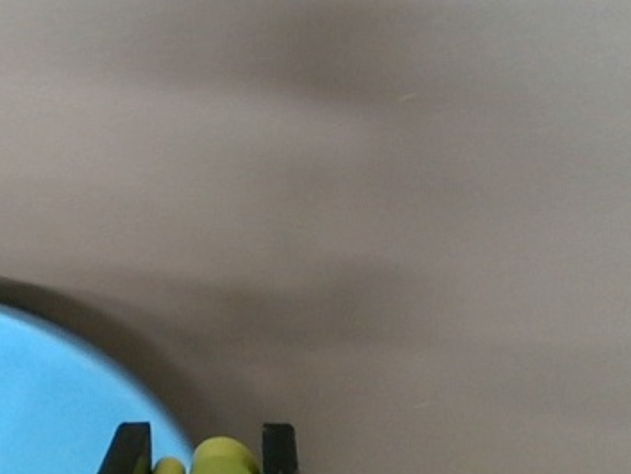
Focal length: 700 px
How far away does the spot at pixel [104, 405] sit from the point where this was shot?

25.4 cm

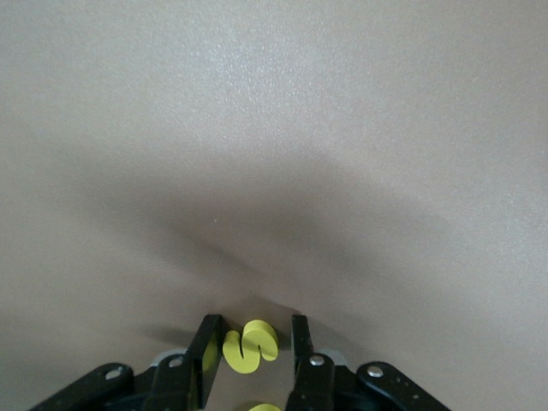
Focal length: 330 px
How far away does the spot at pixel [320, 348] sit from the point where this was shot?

15.9 cm

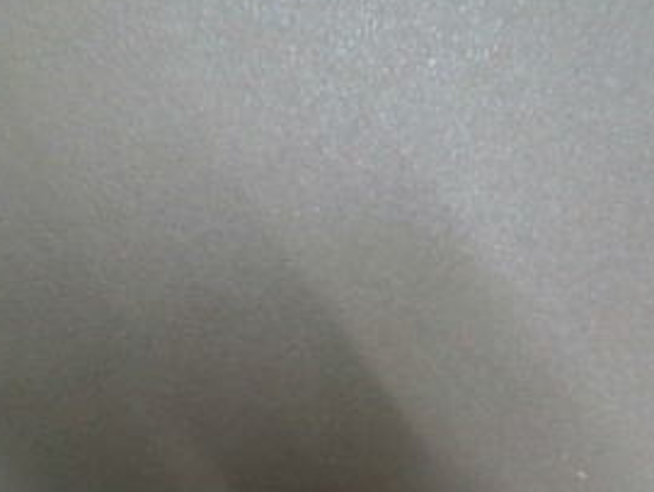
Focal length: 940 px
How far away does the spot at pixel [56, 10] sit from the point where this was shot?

14.5 cm

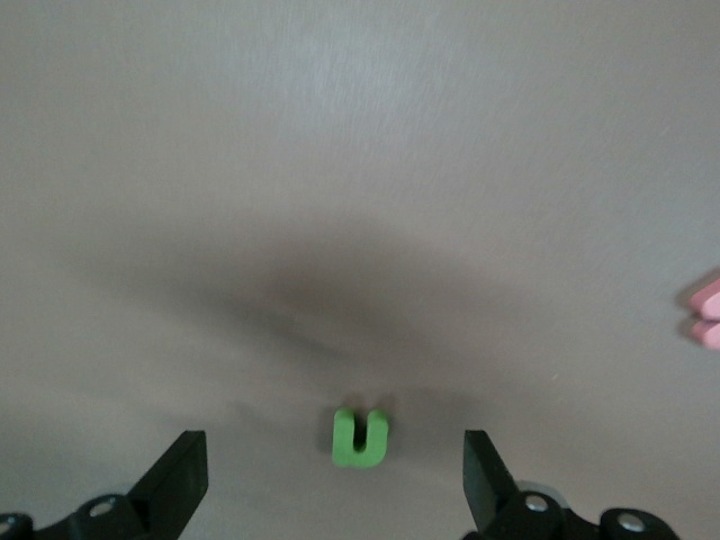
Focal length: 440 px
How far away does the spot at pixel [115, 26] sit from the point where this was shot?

15.2 cm

